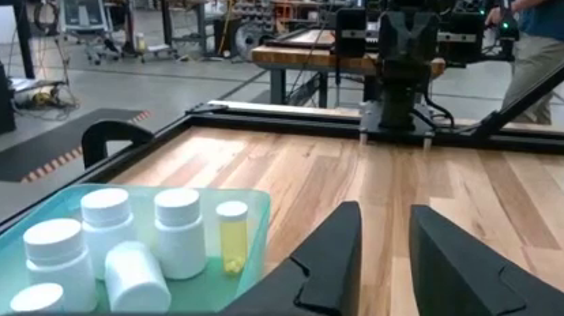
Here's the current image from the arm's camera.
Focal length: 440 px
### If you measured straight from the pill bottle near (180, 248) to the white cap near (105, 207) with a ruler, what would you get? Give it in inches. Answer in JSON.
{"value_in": 2.7}

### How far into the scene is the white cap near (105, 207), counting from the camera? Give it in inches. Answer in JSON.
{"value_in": 14.0}

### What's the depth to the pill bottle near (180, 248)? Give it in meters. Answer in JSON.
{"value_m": 0.370}

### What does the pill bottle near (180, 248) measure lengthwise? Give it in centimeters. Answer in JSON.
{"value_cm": 7.6}

